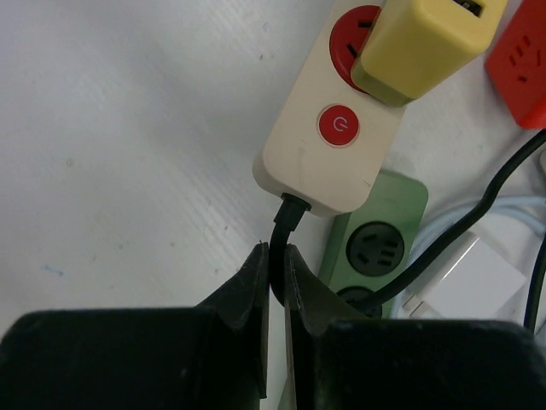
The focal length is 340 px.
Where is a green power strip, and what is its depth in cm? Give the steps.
Pixel: (370, 241)
Edges: (334, 224), (410, 250)
Size in pixels = sqrt((410 - 334)**2 + (250 - 224)**2) = 80 px
Actual size ~ 5.1 cm
Depth = focal length * actual size / size in pixels = 340 * 5.1 / 80 = 21.7 cm
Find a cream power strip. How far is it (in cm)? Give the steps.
Pixel: (322, 154)
Edges: (295, 85), (393, 136)
Size in pixels = sqrt((393 - 295)**2 + (136 - 85)**2) = 110 px
Actual size ~ 4.3 cm
Depth = focal length * actual size / size in pixels = 340 * 4.3 / 110 = 13.3 cm
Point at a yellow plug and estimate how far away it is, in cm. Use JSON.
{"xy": [421, 40], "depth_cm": 9.7}
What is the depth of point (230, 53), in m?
0.208
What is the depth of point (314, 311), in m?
0.076
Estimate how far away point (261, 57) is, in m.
0.210
